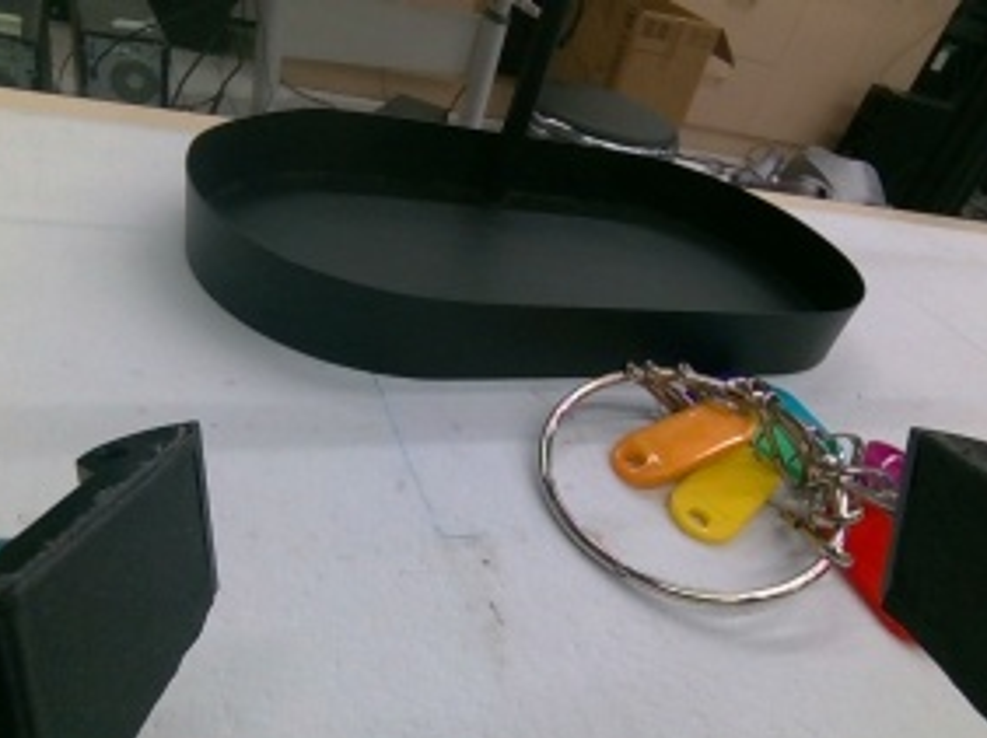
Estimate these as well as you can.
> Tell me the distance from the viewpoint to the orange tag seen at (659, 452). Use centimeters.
23.6 cm.
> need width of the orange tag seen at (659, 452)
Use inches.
0.7 in.
